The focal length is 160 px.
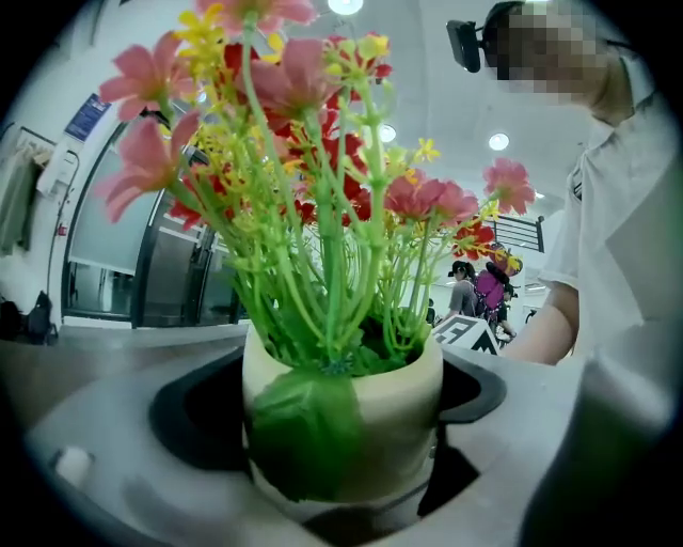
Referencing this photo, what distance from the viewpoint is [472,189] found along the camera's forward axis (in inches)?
141.27

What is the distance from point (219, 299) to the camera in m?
2.252

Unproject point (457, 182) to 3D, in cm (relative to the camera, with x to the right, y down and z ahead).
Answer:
(330.7, -252.1, 369.5)

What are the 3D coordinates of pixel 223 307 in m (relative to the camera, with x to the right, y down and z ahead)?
(-1.986, 0.623, 2.331)

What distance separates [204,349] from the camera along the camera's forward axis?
0.410 m

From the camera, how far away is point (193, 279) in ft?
6.004

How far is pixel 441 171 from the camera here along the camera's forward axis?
12.363 ft

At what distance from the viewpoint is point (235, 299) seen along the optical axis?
8.341 feet

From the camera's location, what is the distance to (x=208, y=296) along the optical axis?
2072 mm

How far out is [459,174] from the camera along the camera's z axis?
3.647 m

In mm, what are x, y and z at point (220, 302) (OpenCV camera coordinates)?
(-2000, 541, 2274)

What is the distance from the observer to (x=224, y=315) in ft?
7.749
